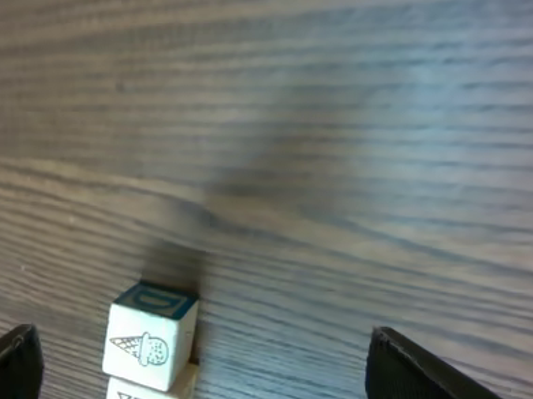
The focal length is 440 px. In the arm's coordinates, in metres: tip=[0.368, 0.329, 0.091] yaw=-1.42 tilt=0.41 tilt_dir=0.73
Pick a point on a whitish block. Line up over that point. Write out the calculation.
Whitish block: pixel (153, 312)
Going straight down, the gripper lands at: (256, 251)
Error right in the picture ≈ -0.037 m
Error up in the picture ≈ -0.021 m
Picture right, in the arm's axes = (cos(yaw), sin(yaw)) = (cos(-1.42), sin(-1.42)) = (0.150, -0.989)
Picture up, in the arm's axes = (-sin(yaw), cos(yaw)) = (0.989, 0.150)
Move = error right × picture right + error up × picture up = -0.037 × (0.150, -0.989) + (-0.021) × (0.989, 0.150) = (-0.026, 0.033) m
Goal = tip + move = (0.368, 0.329) + (-0.026, 0.033) = (0.342, 0.362) m
Distance to move = √((-0.026)² + 0.033²) = 0.042 m
Lined up to begin with (within 0.02 m)? 0.042 ≥ 0.02, so no
